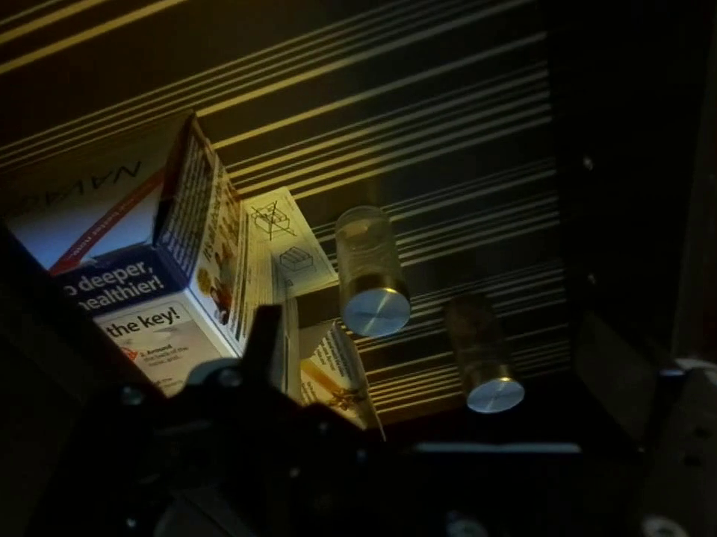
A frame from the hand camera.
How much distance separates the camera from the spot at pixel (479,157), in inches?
About 15.0 in from the camera.
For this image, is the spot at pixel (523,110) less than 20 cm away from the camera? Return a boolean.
False
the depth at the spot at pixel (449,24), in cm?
The spot at pixel (449,24) sits about 32.1 cm away.
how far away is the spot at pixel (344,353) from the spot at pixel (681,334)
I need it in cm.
Somewhere around 28.8 cm.
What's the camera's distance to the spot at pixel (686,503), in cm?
I'd say 7.6 cm.
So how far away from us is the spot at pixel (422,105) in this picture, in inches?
13.8 in from the camera.
